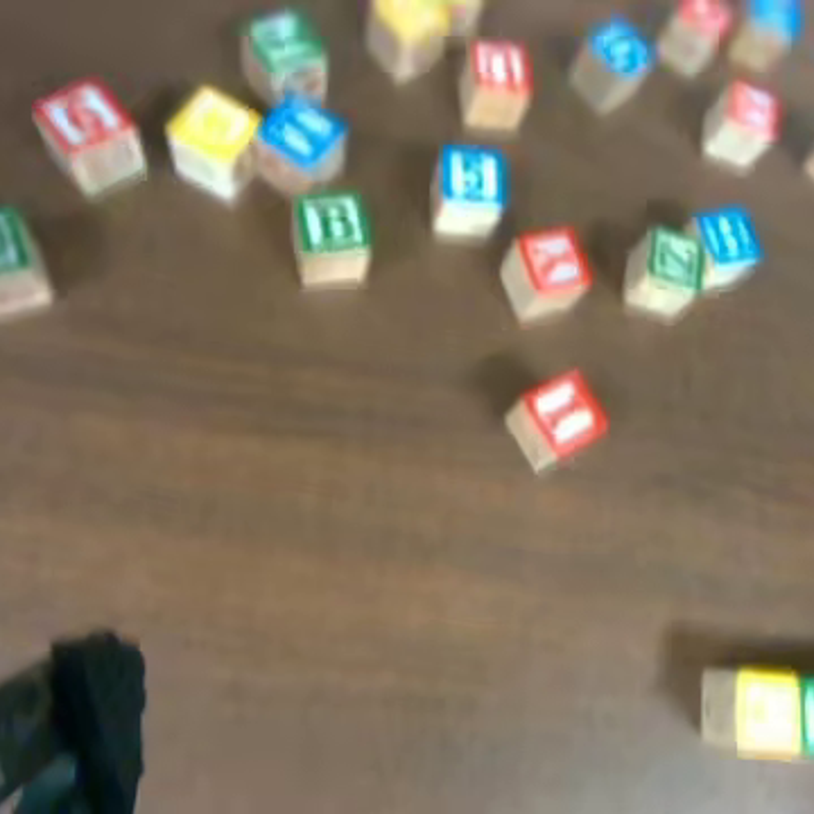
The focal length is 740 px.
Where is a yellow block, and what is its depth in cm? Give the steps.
Pixel: (213, 125)
Edges: (182, 109), (249, 142)
Size in pixels = sqrt((249 - 182)^2 + (142 - 109)^2) = 75 px
Actual size ≈ 3.2 cm
Depth = focal length * actual size / size in pixels = 740 * 3.2 / 75 = 31.6 cm
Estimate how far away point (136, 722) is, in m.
0.091
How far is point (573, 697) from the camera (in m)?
0.316
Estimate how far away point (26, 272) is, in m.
0.285
